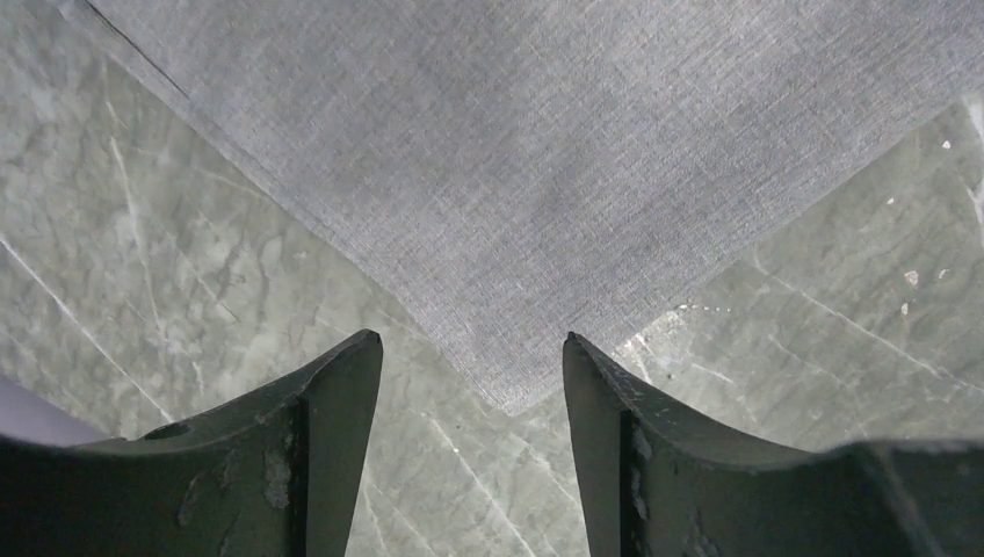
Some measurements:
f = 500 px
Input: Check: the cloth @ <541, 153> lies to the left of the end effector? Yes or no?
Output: No.
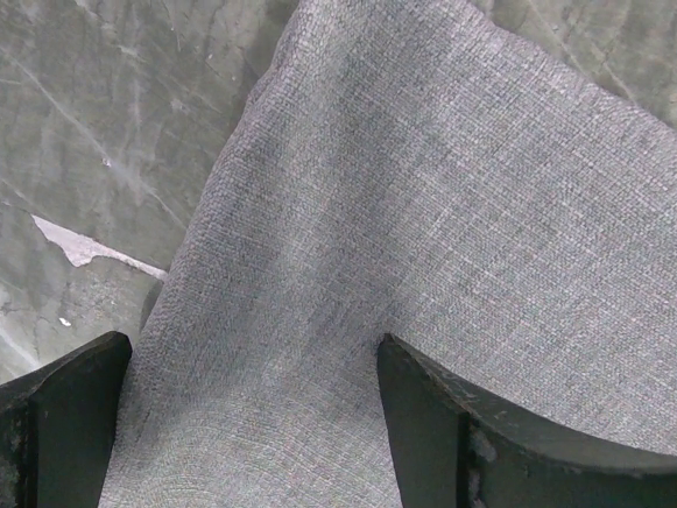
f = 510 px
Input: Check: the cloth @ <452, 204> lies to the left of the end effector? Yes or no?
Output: No.
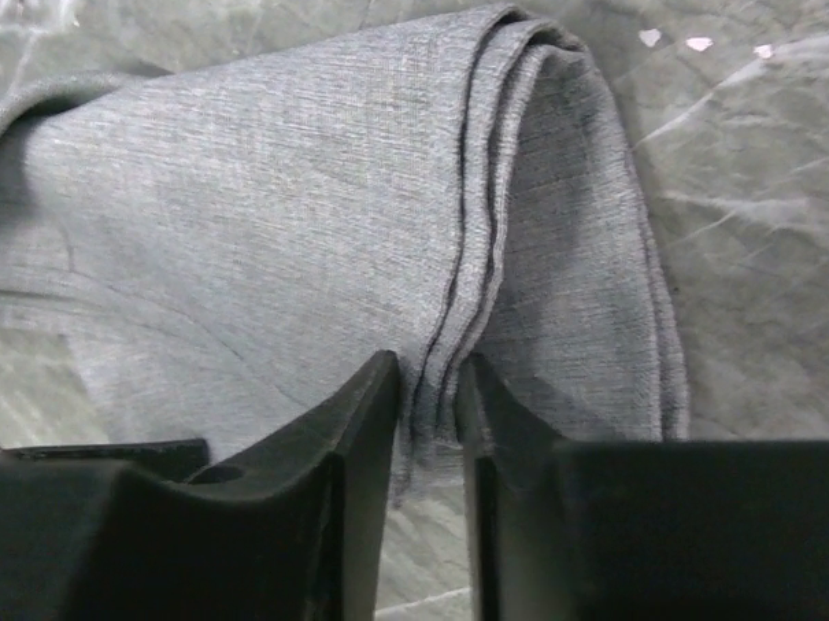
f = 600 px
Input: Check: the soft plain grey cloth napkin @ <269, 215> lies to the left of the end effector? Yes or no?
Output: Yes.
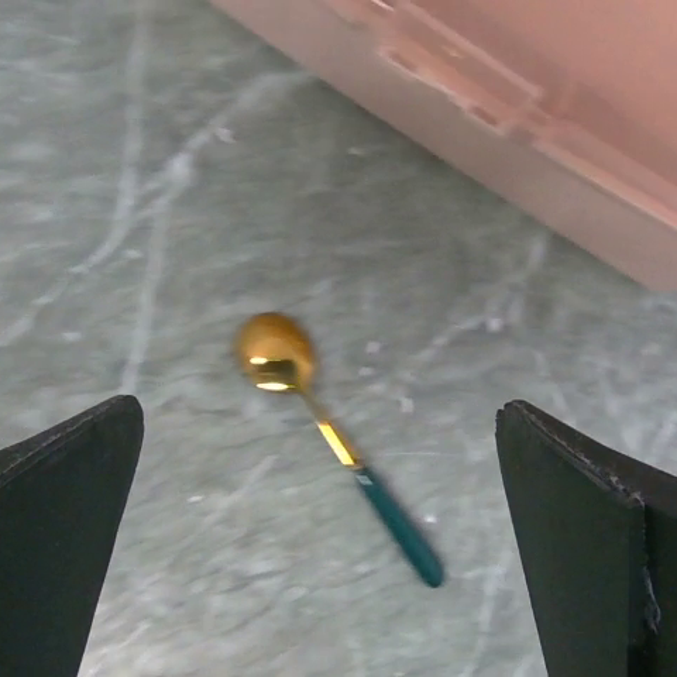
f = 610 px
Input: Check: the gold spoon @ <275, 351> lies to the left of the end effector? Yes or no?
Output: Yes.
